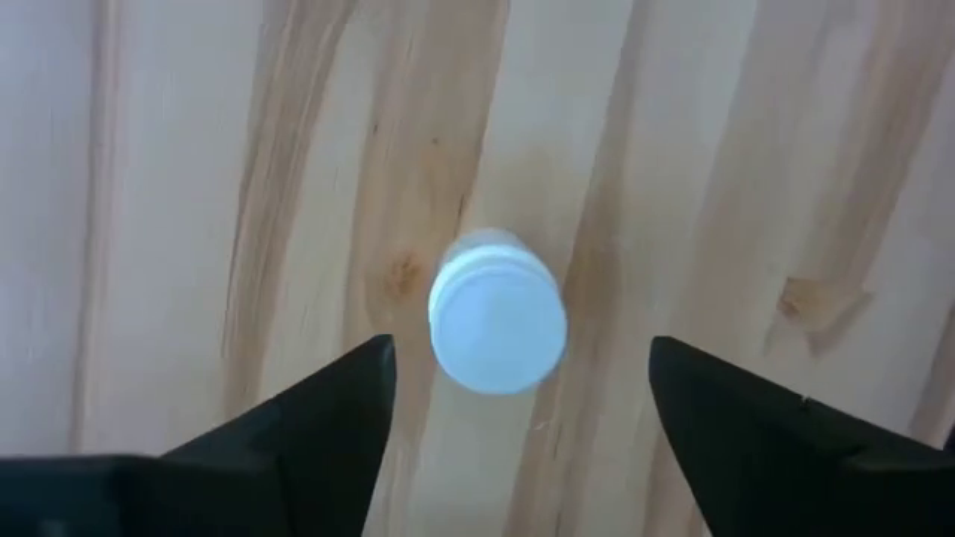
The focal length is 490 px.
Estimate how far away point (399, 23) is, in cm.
16.7
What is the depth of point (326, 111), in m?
0.171
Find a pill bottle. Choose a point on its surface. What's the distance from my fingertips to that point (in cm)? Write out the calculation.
Where the fingertips would meet: at (526, 358), depth ~ 11.0 cm
Pill bottle: at (497, 311), depth ~ 11.7 cm
Ahead = object depth - fingertip depth = 11.7 - 11.0 = 0.7 cm
Right of the fingertips ~ -0.6 cm
Down from the fingertips ~ -1.0 cm
Total distance = sqrt(ahead**2 + right**2 + down**2) = sqrt(0.7**2 + (-0.6)**2 + (-1.0)**2) = 1.4 cm
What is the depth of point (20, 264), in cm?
17.4
